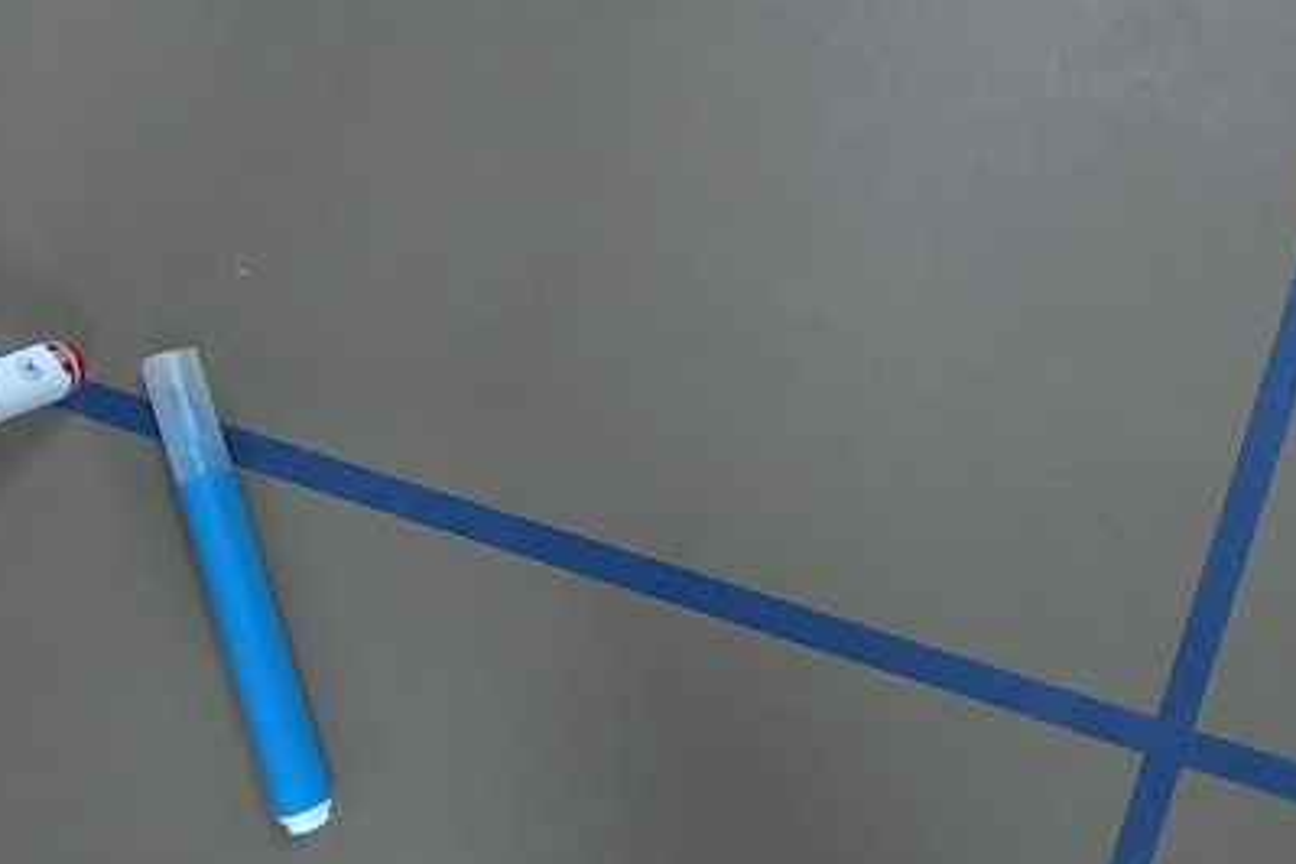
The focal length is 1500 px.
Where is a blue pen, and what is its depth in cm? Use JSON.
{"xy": [254, 641], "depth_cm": 39.9}
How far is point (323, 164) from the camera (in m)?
0.414
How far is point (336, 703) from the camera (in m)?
0.410
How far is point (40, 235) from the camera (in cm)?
41.8
